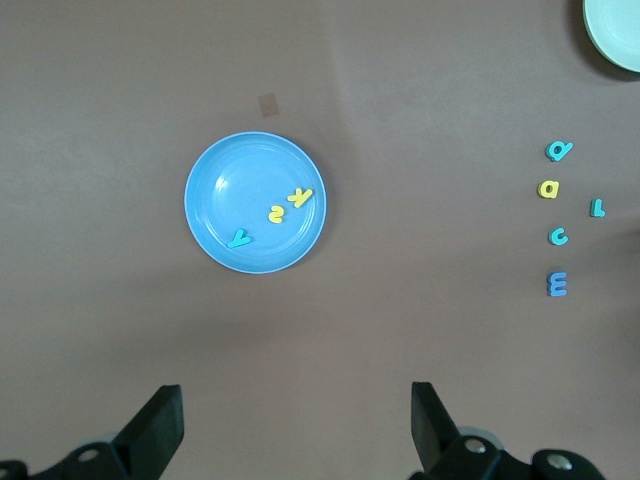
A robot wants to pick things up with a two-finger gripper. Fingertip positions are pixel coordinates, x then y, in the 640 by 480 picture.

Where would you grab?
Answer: [[267, 200], [329, 206]]

